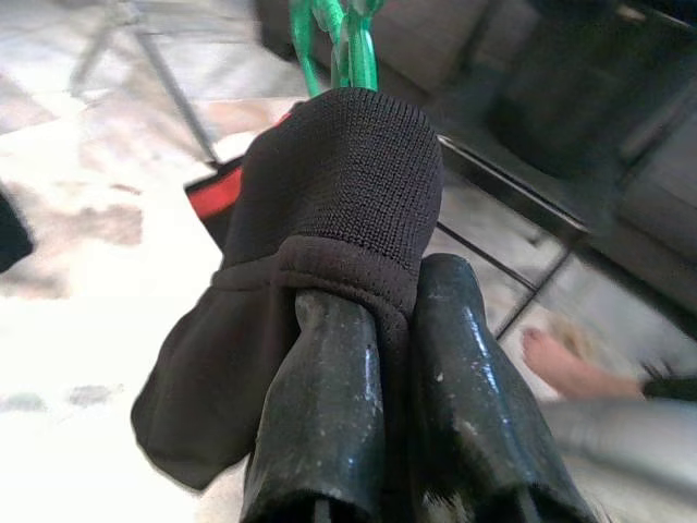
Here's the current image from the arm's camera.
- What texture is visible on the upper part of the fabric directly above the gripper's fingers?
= It has a ribbed, knitted texture.
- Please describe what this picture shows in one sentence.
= Two dark, glossy gripper fingers are at a piece of black fabric, with green cord-like material above it, a pale floor, dark furniture with metal legs and a person's bare foot in the background.
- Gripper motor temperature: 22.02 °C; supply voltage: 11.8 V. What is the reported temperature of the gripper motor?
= 22.02 °C
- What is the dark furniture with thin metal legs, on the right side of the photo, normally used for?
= Most likely for sitting on.
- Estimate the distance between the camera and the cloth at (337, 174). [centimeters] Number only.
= 8.5
